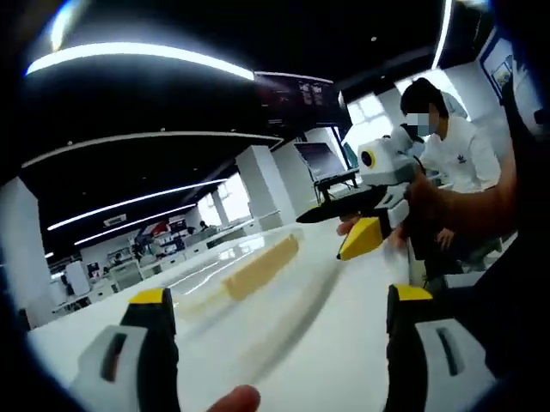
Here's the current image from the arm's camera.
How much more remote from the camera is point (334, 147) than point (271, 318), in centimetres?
422.4 centimetres
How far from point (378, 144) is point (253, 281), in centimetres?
21.4 centimetres
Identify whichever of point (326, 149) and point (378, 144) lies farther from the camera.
point (326, 149)
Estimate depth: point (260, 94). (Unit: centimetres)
77.9 centimetres
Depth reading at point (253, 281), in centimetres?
16.2 centimetres
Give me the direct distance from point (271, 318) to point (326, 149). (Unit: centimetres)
105.8 centimetres
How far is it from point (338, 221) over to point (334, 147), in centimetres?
434.3 centimetres
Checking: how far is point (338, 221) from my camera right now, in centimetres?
55.4 centimetres
